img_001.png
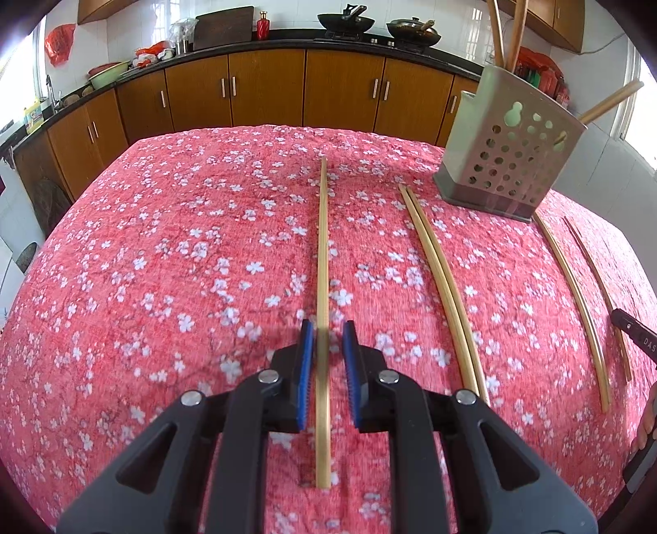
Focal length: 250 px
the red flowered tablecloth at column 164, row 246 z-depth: 15.7 cm
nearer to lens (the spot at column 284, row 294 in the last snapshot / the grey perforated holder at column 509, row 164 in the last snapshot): The spot at column 284, row 294 in the last snapshot
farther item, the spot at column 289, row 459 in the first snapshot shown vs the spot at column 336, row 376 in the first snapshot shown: The spot at column 336, row 376 in the first snapshot shown
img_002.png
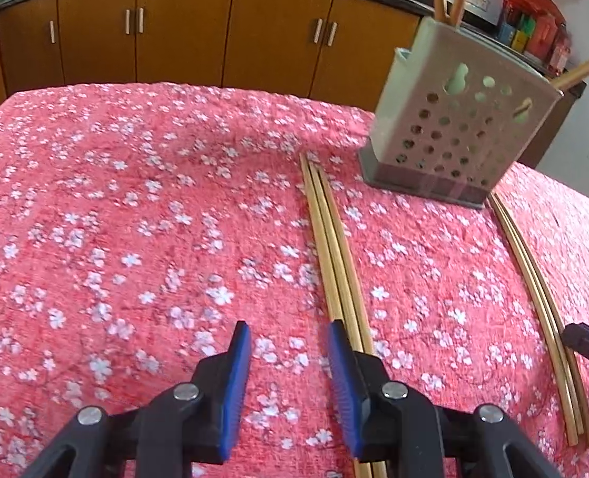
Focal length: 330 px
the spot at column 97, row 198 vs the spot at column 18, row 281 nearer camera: The spot at column 18, row 281
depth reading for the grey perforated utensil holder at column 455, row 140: 22.2 cm
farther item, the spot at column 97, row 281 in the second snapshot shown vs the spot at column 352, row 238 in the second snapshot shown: The spot at column 352, row 238 in the second snapshot shown
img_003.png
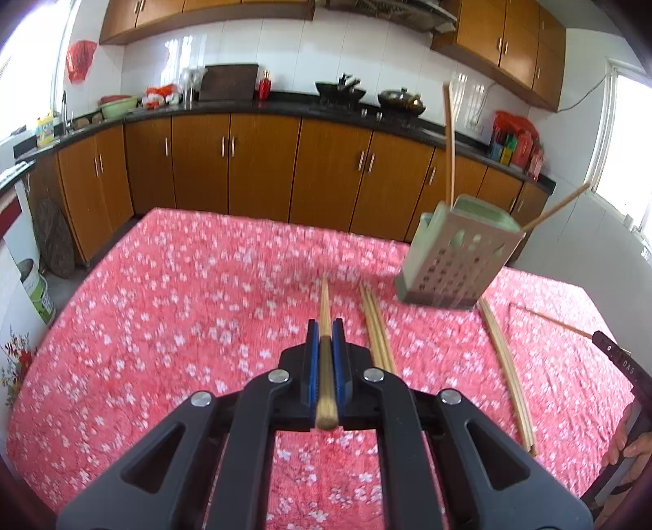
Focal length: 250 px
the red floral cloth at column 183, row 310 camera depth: 24.3 cm
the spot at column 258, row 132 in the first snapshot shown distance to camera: 28.5 cm
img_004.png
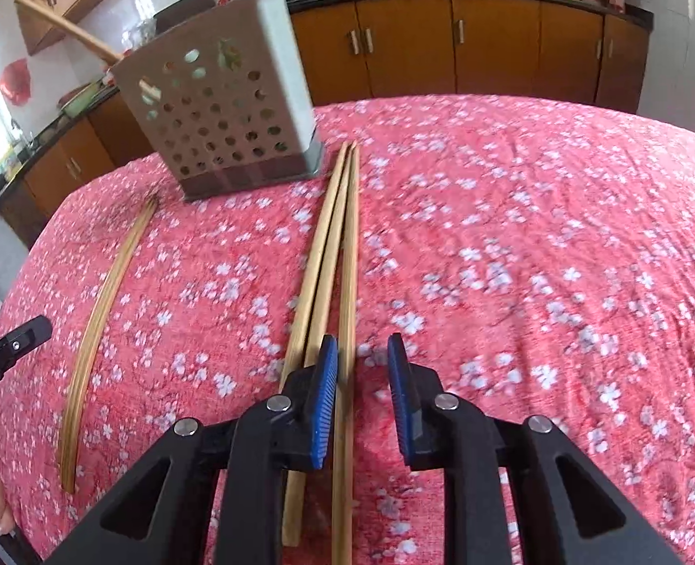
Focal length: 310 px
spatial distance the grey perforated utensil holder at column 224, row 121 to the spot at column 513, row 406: 23.5 cm
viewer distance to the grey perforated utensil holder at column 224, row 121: 18.1 cm
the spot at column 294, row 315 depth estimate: 15.2 cm
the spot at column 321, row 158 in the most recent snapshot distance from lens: 23.1 cm
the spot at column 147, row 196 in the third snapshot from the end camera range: 20.1 cm
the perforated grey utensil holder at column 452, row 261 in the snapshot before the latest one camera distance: 27.3 cm
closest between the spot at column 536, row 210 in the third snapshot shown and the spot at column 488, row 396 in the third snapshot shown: The spot at column 488, row 396 in the third snapshot shown
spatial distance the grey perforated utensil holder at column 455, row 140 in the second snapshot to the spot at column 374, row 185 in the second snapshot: 7.6 cm
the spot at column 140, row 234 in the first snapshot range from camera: 16.3 cm
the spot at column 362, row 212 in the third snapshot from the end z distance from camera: 23.3 cm
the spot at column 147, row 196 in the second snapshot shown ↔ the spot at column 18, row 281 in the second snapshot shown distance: 10.4 cm
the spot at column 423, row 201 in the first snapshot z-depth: 21.6 cm
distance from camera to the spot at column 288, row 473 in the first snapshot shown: 8.3 cm
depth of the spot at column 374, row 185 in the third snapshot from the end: 25.6 cm
